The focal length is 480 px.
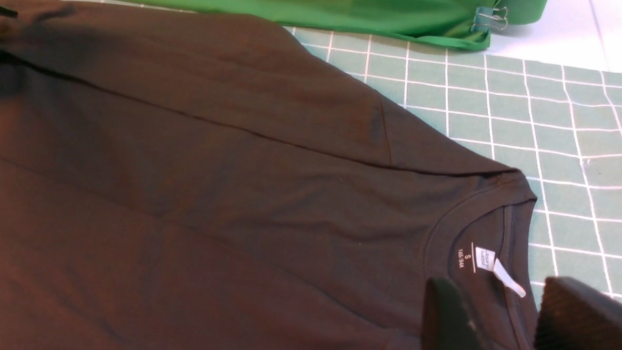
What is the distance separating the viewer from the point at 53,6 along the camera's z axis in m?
0.600

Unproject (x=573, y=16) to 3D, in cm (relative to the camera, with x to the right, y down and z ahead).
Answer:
(36.3, -21.9, 65.6)

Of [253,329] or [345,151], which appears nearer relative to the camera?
[253,329]

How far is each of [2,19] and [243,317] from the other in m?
0.469

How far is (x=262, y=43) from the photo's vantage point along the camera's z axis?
57.4cm

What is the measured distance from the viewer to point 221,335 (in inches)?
15.08

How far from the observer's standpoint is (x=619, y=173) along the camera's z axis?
0.491 m

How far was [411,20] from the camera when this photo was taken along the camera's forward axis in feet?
1.951

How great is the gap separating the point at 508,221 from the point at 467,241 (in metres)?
0.049

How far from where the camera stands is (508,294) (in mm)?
407

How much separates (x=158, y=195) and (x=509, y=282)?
328mm

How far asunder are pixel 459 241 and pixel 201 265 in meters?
0.235

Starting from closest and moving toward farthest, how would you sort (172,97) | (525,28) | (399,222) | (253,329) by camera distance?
(253,329) < (399,222) < (172,97) < (525,28)

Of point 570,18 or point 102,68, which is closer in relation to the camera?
point 102,68

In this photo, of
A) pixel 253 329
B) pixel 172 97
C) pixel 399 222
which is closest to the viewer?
pixel 253 329

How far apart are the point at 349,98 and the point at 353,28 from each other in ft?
0.425

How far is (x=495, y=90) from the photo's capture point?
568 mm

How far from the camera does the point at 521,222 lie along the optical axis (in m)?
0.454

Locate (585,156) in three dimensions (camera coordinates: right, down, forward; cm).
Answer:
(29.8, -2.1, 51.0)

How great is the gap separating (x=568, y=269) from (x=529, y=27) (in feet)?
1.168

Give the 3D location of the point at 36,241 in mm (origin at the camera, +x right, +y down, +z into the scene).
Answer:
(-237, 58, 424)

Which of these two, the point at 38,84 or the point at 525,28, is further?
the point at 525,28

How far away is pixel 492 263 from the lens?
0.423m
